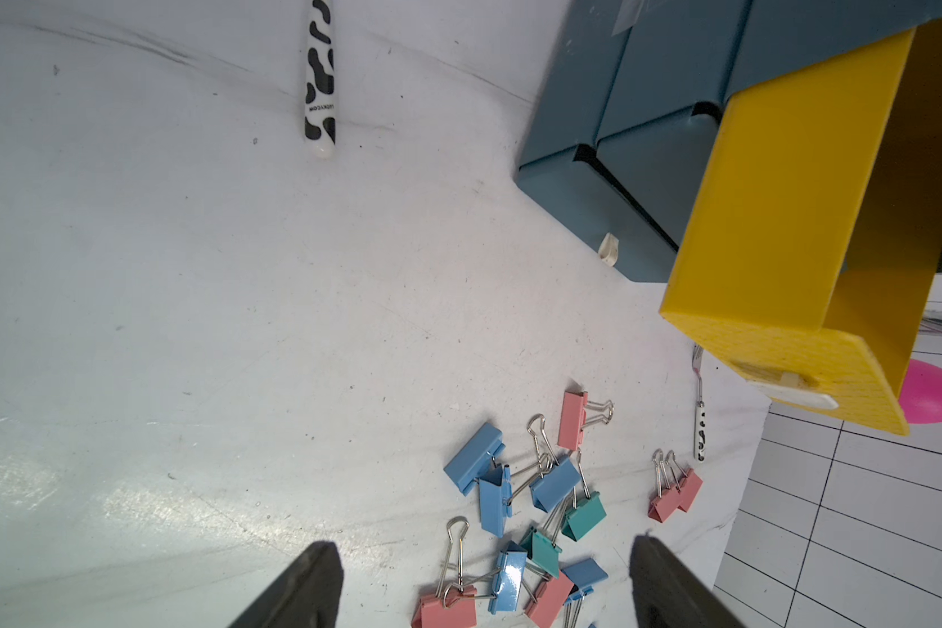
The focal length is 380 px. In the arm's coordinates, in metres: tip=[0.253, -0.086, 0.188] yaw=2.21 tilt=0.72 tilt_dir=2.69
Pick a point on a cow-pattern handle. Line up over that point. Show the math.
Cow-pattern handle: at (319, 76)
Spot straight below the gripper: (301, 391)
Error right in the picture ≈ 0.018 m
Error up in the picture ≈ 0.163 m
Picture right, in the arm's axes = (cos(yaw), sin(yaw)) = (cos(2.21), sin(2.21)) = (-0.597, 0.803)
Picture up, in the arm's axes = (-sin(yaw), cos(yaw)) = (-0.803, -0.597)
Move = error right · picture right + error up · picture up = 0.018 · (-0.597, 0.803) + 0.163 · (-0.803, -0.597) = (-0.142, -0.083) m
New position = tip + move = (0.253, -0.086) + (-0.142, -0.083) = (0.111, -0.169) m
Length of the move = √((-0.142)² + (-0.083)²) = 0.164 m
Already lined up (within 0.02 m)? 0.164 ≥ 0.02, so no
